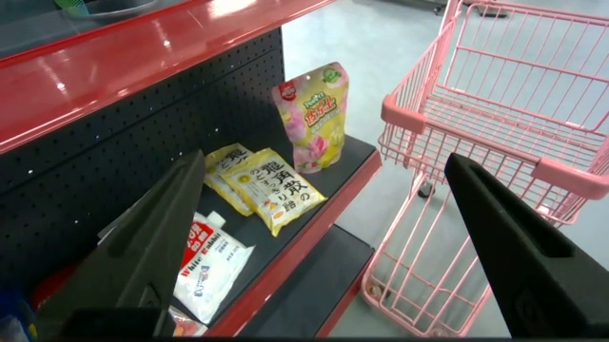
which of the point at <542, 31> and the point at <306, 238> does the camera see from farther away I'd go with the point at <542, 31>.
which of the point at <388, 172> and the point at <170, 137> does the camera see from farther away I'd go with the point at <388, 172>.
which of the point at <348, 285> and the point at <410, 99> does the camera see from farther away I'd go with the point at <348, 285>.
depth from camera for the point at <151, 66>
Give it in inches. Close to 8.2 in.
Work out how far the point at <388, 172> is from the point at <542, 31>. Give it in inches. It comes to 86.4 in.
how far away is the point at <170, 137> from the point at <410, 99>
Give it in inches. Around 19.1 in, point to point.
